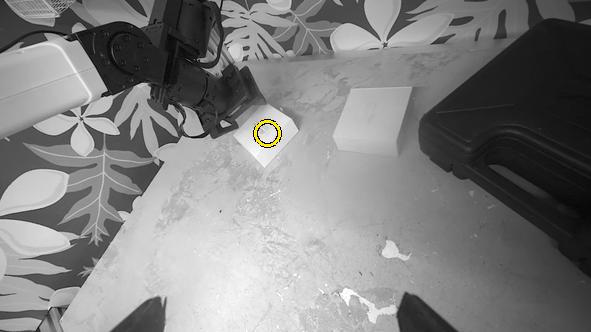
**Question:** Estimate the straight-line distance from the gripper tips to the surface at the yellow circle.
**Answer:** My estimate: 0.372 metres.

